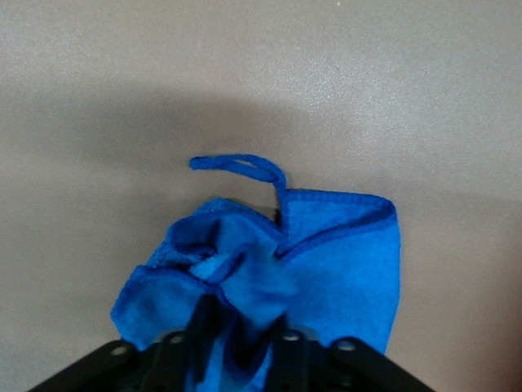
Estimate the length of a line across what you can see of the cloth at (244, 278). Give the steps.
Actual size ~ 12.2 cm
Edge pixels: (157, 249), (391, 327)
Size in the image = sqrt((391 - 157)**2 + (327 - 249)**2) = 247 px
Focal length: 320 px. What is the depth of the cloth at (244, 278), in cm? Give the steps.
Depth = focal length * actual size / size in the image = 320 * 12.2 / 247 = 15.8 cm
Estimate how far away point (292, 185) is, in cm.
16.0
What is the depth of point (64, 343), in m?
0.18
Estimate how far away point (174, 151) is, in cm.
15.6
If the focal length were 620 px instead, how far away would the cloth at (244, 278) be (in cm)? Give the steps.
Depth = focal length * actual size / size in the image = 620 * 12.2 / 247 = 30.6 cm
